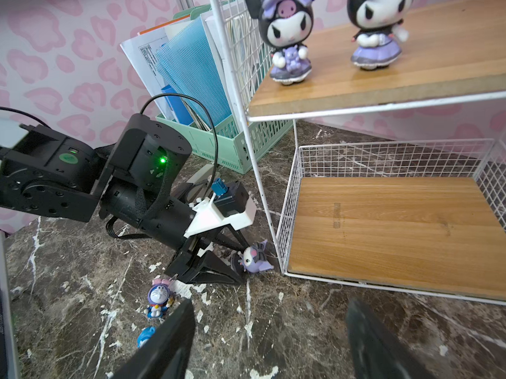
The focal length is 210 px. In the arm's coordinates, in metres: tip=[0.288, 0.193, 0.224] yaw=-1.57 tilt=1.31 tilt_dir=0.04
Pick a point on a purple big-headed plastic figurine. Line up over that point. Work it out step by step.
Purple big-headed plastic figurine: at (376, 16)
Spot straight below the gripper: below the picture
Gap right in the picture ~ 0.076 m
Gap up in the picture ~ 0.118 m
Picture right, in the arm's axes = (cos(yaw), sin(yaw)) = (cos(-1.57), sin(-1.57)) = (0.001, -1.000)
Picture up, in the arm's axes = (-sin(yaw), cos(yaw)) = (1.000, 0.001)
Move = gap right * picture right + gap up * picture up = 0.076 * (0.001, -1.000) + 0.118 * (1.000, 0.001) = (0.118, -0.076) m
New position = tip + move = (0.288, 0.193) + (0.118, -0.076) = (0.406, 0.117) m
Distance to move = sqrt(0.118**2 + (-0.076)**2) = 0.140 m
Lined up to begin with (within 0.02 m)? 0.140 >= 0.02, so no
